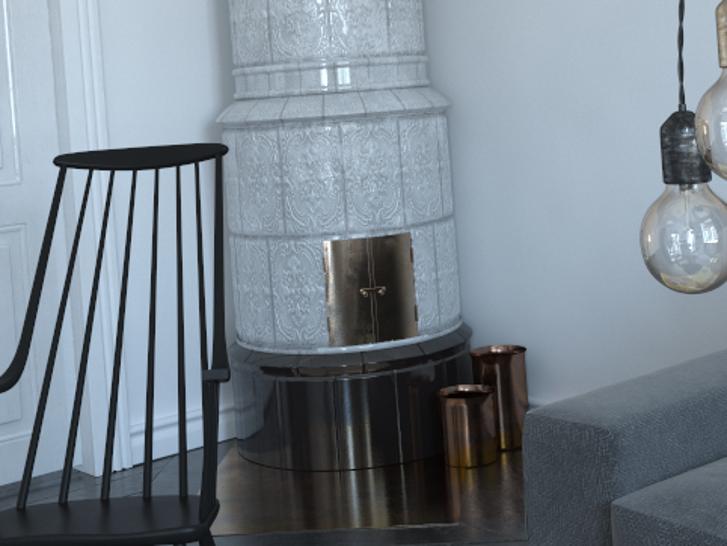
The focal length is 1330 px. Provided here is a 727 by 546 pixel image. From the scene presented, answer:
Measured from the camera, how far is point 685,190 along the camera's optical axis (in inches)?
37.5

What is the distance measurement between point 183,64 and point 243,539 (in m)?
1.56

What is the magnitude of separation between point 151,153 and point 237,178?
41.8 inches

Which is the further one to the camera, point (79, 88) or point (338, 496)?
point (79, 88)

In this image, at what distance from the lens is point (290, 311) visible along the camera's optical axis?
3942mm

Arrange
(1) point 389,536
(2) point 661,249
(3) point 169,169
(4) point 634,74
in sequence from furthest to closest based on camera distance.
(3) point 169,169 > (4) point 634,74 > (1) point 389,536 > (2) point 661,249

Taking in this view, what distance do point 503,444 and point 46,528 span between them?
6.23 feet

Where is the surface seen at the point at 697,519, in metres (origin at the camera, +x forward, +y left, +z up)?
(2.22, -0.55, -0.40)

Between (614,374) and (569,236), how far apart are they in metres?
0.42

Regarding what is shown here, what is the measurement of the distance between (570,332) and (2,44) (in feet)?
6.17

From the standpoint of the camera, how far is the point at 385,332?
3.93 meters

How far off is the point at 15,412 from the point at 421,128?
1.45m

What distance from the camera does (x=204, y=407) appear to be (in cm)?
270

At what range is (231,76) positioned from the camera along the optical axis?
4.33m

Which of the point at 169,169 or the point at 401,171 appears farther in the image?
the point at 169,169

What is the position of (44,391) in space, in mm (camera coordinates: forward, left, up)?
(2761, 642, -233)

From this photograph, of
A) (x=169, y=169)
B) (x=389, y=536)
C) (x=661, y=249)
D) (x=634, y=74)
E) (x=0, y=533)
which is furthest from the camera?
(x=169, y=169)

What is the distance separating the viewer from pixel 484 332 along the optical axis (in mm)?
4264

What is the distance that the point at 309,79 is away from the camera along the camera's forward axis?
152 inches

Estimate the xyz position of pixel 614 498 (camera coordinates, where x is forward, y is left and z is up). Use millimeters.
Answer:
(2361, -437, -387)

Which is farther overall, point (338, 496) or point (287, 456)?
point (287, 456)

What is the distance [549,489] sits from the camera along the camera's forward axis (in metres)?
2.47

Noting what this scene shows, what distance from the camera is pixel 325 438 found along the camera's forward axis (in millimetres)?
3938
